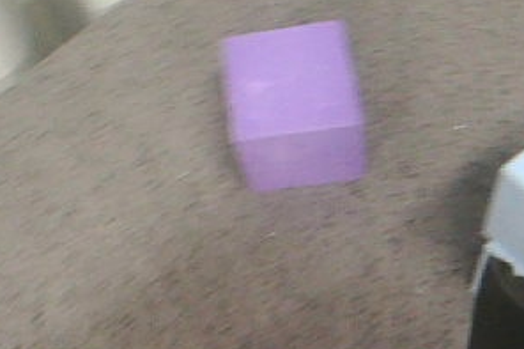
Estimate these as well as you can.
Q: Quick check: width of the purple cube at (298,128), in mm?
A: Best guess: 61 millimetres.
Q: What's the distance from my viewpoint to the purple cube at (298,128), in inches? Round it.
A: It's about 15 inches away.
